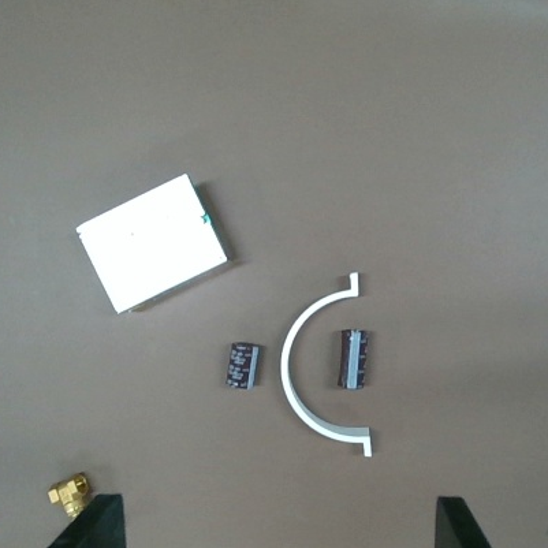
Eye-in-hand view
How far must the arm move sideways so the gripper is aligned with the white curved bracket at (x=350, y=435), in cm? 5.1 cm to the right
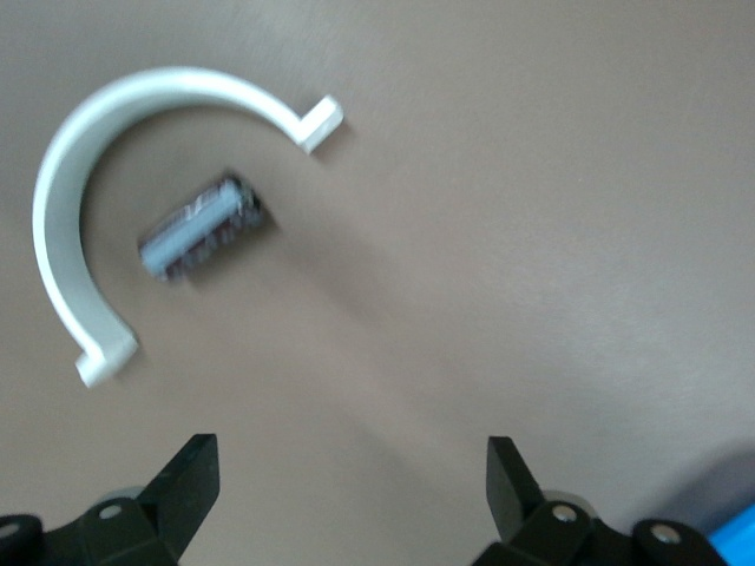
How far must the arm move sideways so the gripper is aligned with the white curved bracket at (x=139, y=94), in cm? 10.6 cm to the left
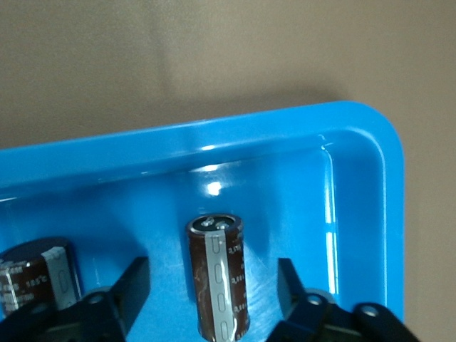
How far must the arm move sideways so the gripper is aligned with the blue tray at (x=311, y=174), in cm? 5.8 cm to the right
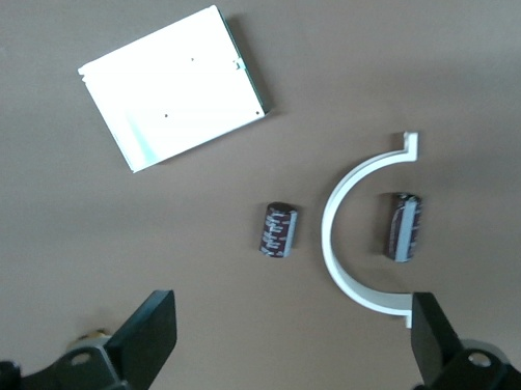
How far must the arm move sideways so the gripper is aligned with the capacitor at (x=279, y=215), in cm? 2.7 cm to the left
